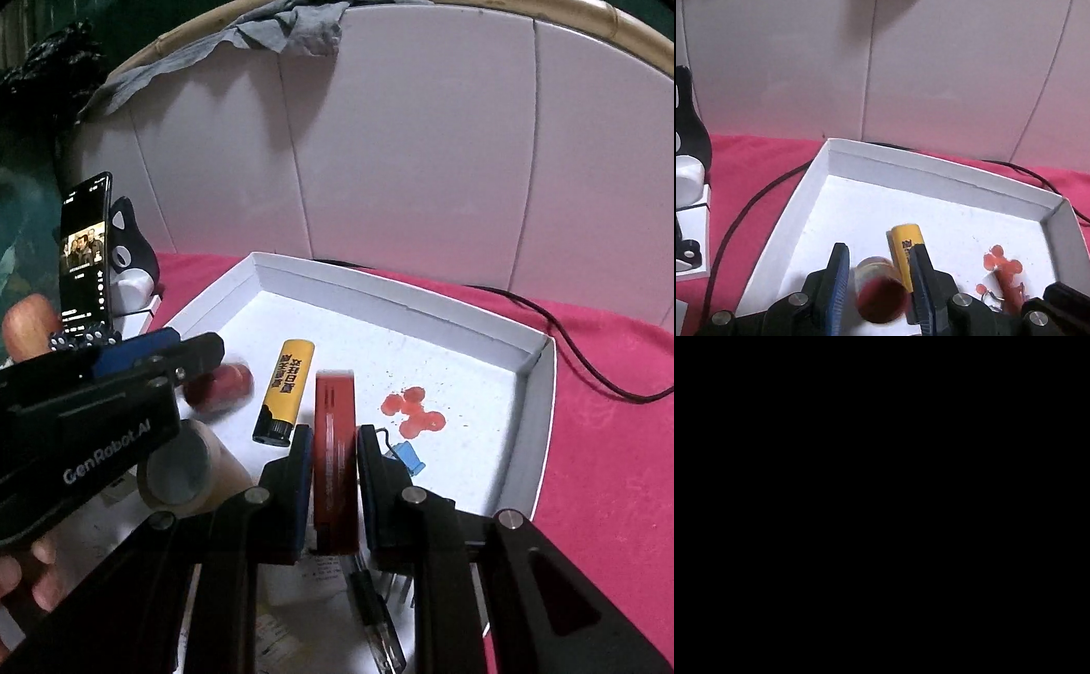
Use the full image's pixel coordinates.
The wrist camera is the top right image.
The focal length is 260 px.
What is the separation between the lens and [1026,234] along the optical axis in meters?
0.23

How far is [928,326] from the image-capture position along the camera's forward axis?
2.74 inches

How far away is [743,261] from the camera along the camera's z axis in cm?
16.5

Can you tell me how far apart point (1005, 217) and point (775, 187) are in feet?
0.74

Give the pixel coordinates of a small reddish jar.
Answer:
[881,293]

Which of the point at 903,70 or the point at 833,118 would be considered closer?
the point at 903,70

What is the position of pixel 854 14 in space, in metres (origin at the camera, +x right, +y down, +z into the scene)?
(-0.024, -0.135, 0.197)

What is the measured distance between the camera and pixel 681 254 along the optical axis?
12.3 cm

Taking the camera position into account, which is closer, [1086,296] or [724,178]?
[1086,296]

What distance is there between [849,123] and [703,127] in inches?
5.84

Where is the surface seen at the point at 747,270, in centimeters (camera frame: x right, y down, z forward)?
(-10.0, 7.4, 16.0)

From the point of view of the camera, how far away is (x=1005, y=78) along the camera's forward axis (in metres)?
0.24

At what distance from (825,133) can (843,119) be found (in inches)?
1.08

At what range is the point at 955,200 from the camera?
239mm

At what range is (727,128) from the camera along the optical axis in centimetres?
25.8

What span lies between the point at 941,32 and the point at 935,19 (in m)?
0.01

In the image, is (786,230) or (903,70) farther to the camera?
(903,70)

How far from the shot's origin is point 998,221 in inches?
9.11
